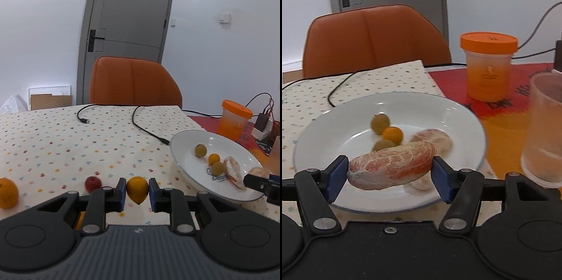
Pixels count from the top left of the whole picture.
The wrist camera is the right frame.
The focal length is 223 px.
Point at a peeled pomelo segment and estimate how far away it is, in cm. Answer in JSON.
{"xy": [392, 165], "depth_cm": 12.2}
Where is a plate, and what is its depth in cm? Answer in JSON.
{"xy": [325, 136], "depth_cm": 26.9}
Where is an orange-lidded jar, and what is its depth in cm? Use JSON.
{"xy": [488, 71], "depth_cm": 33.1}
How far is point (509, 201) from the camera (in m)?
0.06
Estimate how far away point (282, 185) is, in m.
0.08
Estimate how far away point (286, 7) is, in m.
1.48
